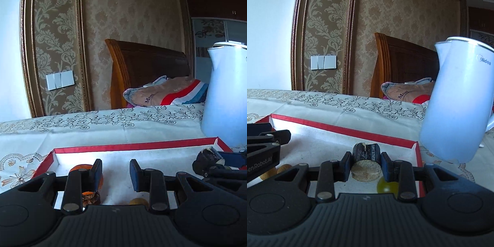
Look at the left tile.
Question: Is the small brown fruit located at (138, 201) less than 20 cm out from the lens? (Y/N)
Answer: Y

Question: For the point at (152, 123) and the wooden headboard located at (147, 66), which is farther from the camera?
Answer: wooden headboard located at (147, 66)

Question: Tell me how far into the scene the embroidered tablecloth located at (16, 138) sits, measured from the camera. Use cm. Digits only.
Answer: 36.2

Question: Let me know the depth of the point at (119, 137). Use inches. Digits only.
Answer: 14.0

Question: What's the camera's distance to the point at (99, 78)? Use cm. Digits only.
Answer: 109.4

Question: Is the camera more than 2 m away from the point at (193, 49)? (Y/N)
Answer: Y

